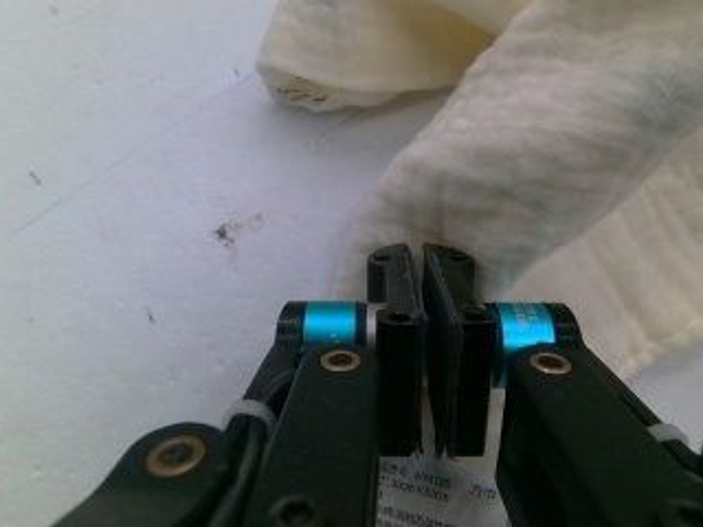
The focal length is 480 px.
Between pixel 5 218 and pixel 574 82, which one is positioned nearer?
pixel 574 82

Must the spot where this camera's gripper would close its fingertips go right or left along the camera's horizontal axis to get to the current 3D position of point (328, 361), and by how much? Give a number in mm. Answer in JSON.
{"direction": "left", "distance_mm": 17}

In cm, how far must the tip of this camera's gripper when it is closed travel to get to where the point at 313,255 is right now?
2.7

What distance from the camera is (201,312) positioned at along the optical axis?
117mm

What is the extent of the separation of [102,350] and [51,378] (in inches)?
0.47

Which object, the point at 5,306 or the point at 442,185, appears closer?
the point at 442,185

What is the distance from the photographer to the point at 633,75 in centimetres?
7.6

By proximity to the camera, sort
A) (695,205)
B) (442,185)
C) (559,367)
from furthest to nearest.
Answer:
1. (695,205)
2. (442,185)
3. (559,367)

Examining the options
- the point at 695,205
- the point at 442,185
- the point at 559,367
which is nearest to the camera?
the point at 559,367

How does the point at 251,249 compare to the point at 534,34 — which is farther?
the point at 251,249

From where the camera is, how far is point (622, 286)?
10.8cm

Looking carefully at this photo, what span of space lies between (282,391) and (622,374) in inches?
3.21

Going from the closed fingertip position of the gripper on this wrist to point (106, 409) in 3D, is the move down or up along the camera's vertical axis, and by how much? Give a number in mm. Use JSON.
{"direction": "down", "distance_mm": 25}

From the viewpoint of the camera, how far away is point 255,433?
0.210ft

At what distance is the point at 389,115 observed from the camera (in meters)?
0.141

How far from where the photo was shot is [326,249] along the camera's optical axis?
123 millimetres

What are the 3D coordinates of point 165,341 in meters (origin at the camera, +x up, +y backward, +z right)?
(-0.018, -0.114, -0.044)

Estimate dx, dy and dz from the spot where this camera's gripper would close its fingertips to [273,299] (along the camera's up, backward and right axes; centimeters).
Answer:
(-0.1, -0.5, -3.3)

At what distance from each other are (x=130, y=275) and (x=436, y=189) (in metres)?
0.079

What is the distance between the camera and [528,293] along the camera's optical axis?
3.94 inches

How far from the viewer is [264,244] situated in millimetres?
125

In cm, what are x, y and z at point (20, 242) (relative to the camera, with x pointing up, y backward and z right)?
(0.5, -12.6, -8.6)

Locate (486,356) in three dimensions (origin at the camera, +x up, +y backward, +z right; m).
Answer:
(-0.015, -0.075, 0.021)

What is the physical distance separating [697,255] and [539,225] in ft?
0.209

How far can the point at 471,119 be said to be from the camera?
8.9 centimetres

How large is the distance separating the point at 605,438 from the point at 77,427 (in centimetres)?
10.4
